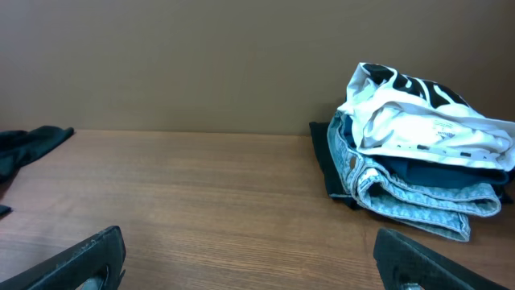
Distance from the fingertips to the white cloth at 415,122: 0.34m.
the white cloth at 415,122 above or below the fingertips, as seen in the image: Above.
